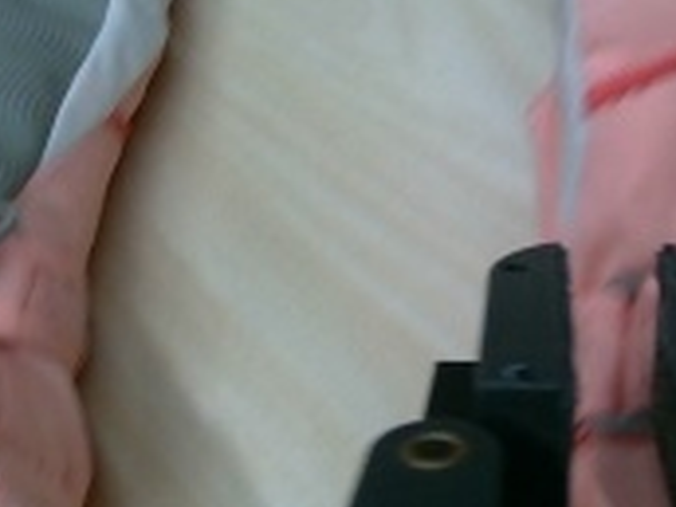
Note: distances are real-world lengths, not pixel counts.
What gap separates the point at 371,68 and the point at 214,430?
9.1 cm

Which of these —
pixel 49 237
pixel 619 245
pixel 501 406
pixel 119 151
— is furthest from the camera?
pixel 119 151

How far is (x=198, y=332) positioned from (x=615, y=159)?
0.345ft

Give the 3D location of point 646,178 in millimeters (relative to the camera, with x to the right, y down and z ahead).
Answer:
(47, -12, 125)

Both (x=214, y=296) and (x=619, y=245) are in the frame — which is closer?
(x=619, y=245)

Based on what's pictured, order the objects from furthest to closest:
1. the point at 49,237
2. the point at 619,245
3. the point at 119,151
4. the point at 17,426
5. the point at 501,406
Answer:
1. the point at 119,151
2. the point at 49,237
3. the point at 17,426
4. the point at 619,245
5. the point at 501,406

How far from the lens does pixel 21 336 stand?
179 mm

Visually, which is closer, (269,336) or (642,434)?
(642,434)

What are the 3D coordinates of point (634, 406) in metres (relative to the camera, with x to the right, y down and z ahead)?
(0.038, 0.020, 0.105)

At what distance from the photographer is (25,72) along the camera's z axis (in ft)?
0.65

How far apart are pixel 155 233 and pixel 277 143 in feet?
0.12

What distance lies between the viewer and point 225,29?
23.0 centimetres

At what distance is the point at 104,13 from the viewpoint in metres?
0.21

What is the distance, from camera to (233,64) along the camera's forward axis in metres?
0.22

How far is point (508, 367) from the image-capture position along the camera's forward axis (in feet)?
0.25

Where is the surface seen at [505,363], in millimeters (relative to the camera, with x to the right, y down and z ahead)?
(15, 10, 78)

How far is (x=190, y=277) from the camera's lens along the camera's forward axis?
0.669 ft

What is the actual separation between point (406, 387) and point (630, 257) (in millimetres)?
67

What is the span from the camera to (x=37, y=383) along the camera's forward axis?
0.18m

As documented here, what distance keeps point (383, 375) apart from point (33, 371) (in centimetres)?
6.6

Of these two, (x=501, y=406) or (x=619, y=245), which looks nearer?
(x=501, y=406)

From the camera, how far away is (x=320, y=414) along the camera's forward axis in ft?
0.59

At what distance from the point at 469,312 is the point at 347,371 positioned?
0.03 m
